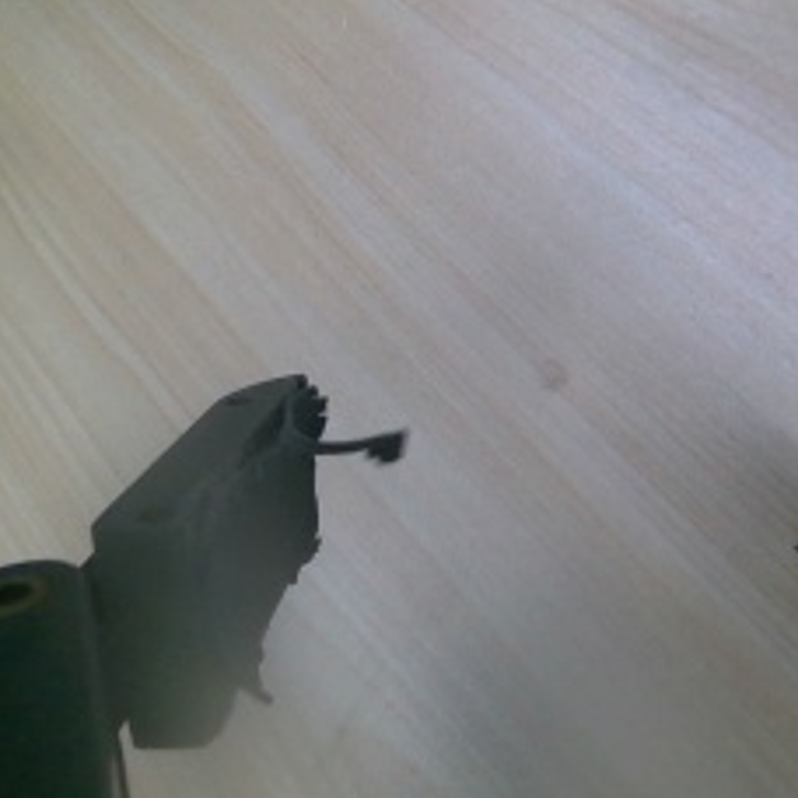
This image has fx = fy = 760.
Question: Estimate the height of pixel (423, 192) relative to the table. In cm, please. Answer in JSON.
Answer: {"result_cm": 0.0}

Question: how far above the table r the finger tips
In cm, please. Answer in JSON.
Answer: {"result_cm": 3.3}

